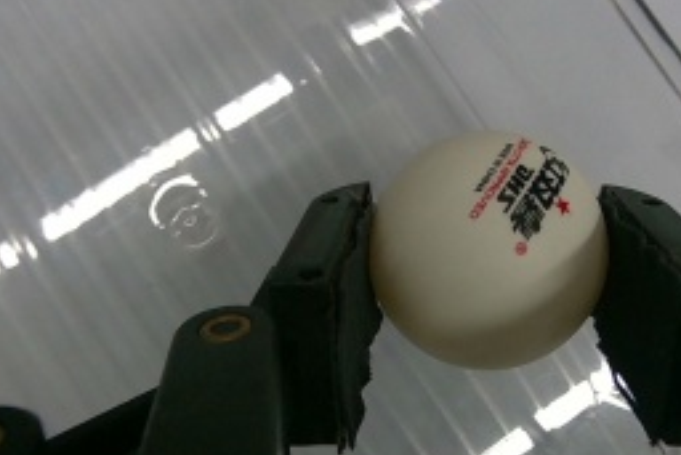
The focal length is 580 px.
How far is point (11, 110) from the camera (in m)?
0.142
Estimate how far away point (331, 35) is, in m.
0.152
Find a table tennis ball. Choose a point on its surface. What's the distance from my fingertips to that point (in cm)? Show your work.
Where the fingertips would meet: pixel (483, 246), depth ≈ 11.2 cm
Table tennis ball: pixel (488, 251), depth ≈ 8.1 cm
Ahead = object depth - fingertip depth = 8.1 - 11.2 = -3.1 cm
Right of the fingertips ≈ -0.2 cm
Down from the fingertips ≈ -0.1 cm
Straight-line distance = sqrt(ahead^2 + right^2 + down^2) = sqrt((-3.1)^2 + (-0.2)^2 + (-0.1)^2) = 3.1 cm
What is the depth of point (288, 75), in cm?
15.0
